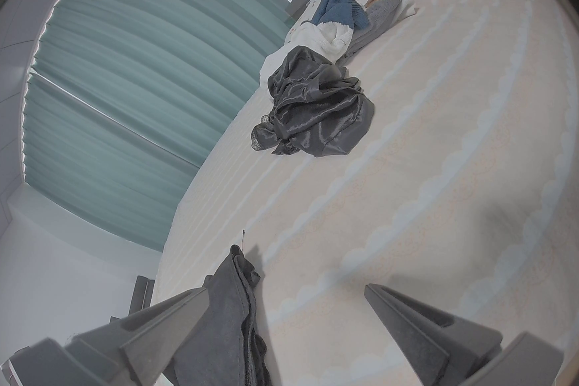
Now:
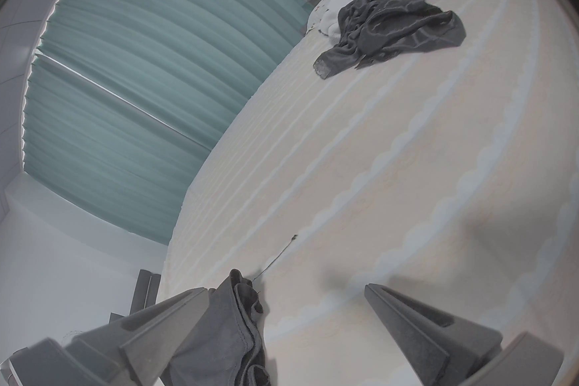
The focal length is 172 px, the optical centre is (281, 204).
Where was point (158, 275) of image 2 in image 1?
[153, 281]
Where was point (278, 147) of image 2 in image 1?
[219, 215]
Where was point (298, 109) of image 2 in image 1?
[237, 179]
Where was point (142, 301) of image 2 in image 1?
[139, 305]
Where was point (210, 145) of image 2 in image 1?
[198, 162]
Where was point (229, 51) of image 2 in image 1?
[212, 73]
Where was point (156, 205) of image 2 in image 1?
[150, 216]
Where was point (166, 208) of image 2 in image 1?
[161, 218]
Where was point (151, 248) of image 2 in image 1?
[147, 255]
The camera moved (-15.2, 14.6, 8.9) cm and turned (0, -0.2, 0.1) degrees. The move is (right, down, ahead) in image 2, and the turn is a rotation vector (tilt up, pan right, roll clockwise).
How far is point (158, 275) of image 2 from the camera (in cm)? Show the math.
In image 1: (153, 281)
Lens distortion: too large to triangulate
Depth ≈ 182.8 cm
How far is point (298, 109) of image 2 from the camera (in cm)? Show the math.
In image 1: (237, 179)
Lens distortion: too large to triangulate
Depth ≈ 35.1 cm
